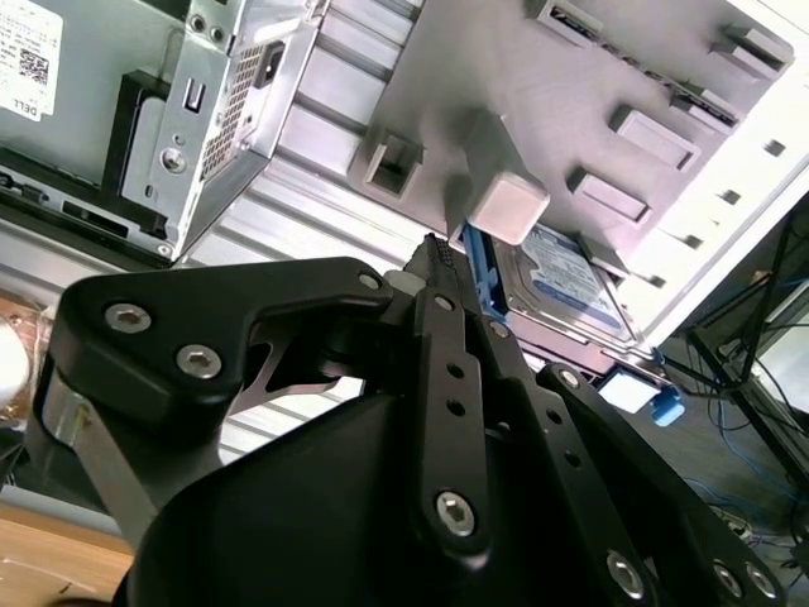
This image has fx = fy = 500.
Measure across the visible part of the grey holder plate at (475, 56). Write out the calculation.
Actual size ~ 21.1 cm
Edges: (396, 72), (667, 208)
Apparent size = sqrt((667 - 396)**2 + (208 - 72)**2) = 303 px
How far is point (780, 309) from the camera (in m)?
1.071
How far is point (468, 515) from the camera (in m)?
0.065
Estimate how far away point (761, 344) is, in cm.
122.5
